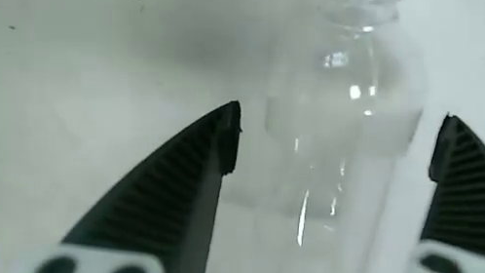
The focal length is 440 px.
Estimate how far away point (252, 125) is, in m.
0.153
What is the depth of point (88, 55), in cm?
14.6
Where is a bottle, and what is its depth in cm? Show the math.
Position in the image: (347, 92)
Endpoints: (265, 115), (406, 148)
Size in pixels = √((406 - 265)² + (148 - 115)²) = 145 px
Real size ≈ 5.0 cm
Depth = focal length · real size / size in pixels = 440 · 5.0 / 145 = 15.2 cm
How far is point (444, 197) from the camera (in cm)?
9.2
